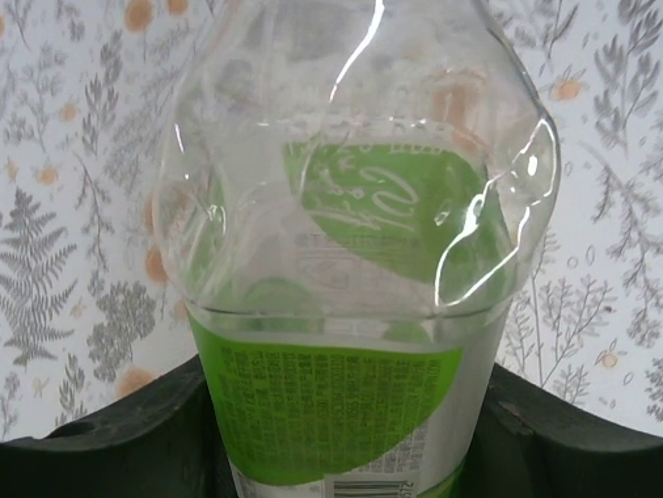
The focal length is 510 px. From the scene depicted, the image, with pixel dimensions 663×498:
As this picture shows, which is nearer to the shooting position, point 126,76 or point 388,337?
point 388,337

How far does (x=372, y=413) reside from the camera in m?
0.079

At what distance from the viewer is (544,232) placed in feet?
1.030

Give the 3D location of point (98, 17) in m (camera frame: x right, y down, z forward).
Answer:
(-0.205, -0.203, 0.461)

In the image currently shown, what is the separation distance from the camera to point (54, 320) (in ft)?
1.445

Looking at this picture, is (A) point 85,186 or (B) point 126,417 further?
(A) point 85,186

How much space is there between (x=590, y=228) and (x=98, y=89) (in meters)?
0.407

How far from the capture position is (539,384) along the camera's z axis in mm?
312

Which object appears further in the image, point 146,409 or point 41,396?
point 41,396

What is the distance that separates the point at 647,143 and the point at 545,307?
0.117 m

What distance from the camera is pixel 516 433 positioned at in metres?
0.075

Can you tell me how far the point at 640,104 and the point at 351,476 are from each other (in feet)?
1.045

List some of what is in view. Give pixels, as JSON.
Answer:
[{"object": "clear bottle", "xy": [347, 387]}]

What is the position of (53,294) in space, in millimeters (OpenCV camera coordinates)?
(-240, 39, 444)

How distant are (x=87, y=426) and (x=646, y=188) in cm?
33.0

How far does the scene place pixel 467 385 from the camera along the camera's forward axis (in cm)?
7.9

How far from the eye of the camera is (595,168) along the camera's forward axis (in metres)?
0.317

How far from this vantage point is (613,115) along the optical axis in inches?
12.48
